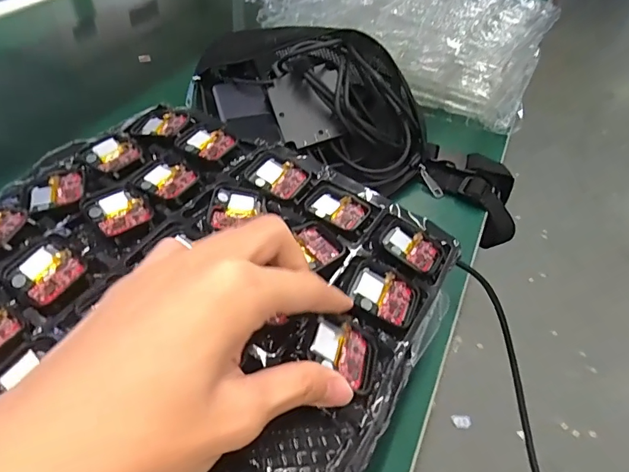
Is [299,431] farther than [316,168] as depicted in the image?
No

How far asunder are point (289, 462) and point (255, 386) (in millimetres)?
59

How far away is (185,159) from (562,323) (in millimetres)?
1297

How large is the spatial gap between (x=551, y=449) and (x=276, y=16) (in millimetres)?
1112

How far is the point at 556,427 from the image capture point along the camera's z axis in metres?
1.083

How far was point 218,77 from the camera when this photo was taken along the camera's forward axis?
0.546m

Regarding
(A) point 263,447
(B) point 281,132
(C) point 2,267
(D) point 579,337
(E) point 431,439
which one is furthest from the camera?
(D) point 579,337

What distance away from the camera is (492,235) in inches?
19.59

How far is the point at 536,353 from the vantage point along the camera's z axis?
1.261 metres

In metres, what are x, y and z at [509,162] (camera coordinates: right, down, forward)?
(1.118, -0.424, 2.606)

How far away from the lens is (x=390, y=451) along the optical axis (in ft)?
0.982

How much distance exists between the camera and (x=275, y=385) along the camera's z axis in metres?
0.190

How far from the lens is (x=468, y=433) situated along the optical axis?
1.058 metres

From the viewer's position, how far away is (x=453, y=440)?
1042 millimetres

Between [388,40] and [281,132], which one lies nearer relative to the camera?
[281,132]

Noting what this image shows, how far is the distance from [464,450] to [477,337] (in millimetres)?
290

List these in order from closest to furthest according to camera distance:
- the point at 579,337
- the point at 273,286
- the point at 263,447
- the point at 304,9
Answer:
the point at 273,286, the point at 263,447, the point at 304,9, the point at 579,337

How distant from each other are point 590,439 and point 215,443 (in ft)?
3.935

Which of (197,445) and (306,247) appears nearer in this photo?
(197,445)

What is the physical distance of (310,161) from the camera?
35.7 cm

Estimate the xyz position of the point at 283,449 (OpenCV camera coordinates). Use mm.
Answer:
(-15, 102, 217)

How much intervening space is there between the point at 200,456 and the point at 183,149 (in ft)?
0.811

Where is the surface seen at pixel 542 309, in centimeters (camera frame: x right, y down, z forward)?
(66.2, 21.5, 132.3)
